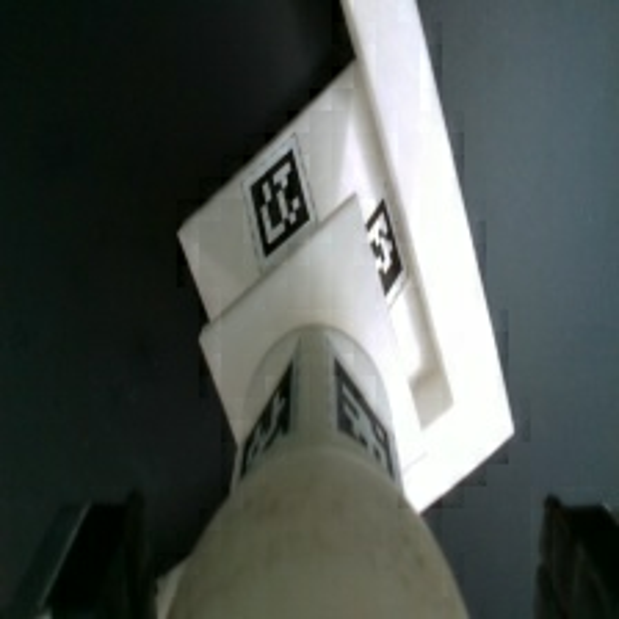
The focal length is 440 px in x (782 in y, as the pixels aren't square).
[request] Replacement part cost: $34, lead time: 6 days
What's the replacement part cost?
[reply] $34
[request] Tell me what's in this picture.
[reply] A close-up of white parts with black-and-white square markers, including a rounded piece in front, on a dark surface with dark gripper tips at the lower corners.
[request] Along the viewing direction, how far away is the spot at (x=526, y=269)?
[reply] 0.202 m, roughly.
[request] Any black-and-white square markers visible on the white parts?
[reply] Yes, several
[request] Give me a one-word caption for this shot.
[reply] Markers
